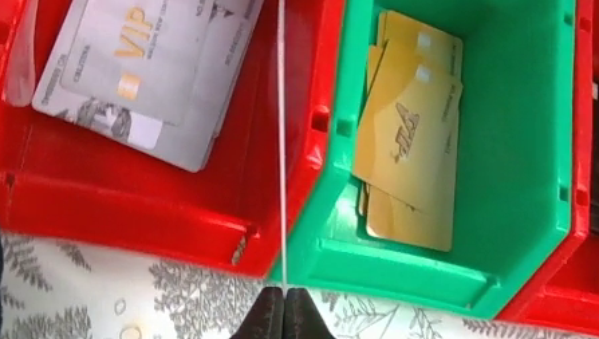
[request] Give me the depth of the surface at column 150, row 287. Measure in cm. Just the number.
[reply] 25.7
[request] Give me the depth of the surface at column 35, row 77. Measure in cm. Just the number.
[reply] 25.6
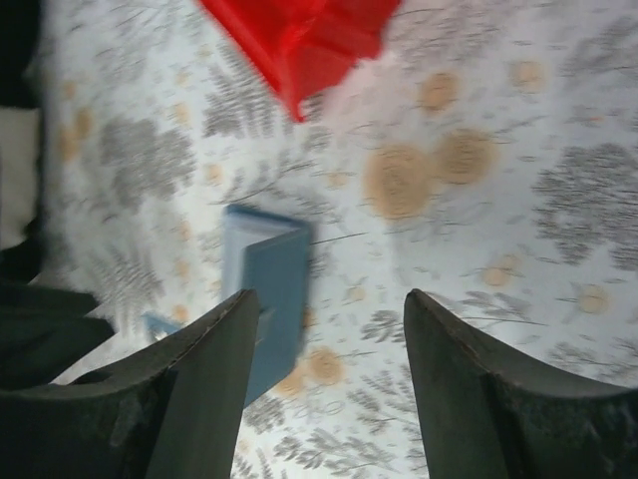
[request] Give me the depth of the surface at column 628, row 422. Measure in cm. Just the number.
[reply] 4.0
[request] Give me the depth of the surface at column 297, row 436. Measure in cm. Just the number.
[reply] 33.4
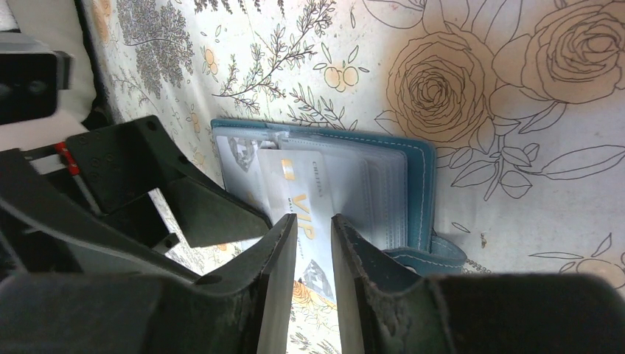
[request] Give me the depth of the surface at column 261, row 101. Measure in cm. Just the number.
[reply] 18.5
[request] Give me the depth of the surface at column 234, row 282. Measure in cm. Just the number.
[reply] 7.0
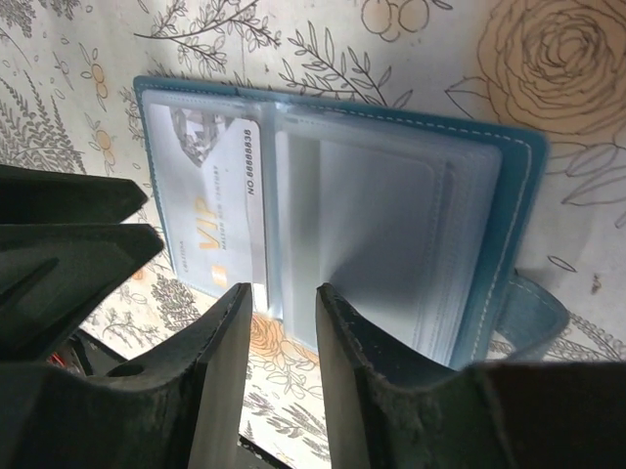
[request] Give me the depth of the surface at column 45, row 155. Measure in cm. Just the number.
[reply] 27.4
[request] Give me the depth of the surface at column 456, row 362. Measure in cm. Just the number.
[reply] 13.9
